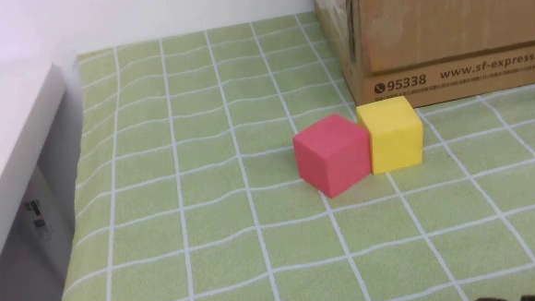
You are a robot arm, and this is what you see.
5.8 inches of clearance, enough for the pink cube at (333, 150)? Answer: Yes.
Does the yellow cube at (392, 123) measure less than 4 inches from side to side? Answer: Yes.
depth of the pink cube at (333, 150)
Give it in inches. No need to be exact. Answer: Looks like 15 inches.
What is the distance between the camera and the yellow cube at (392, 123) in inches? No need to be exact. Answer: Roughly 15 inches.
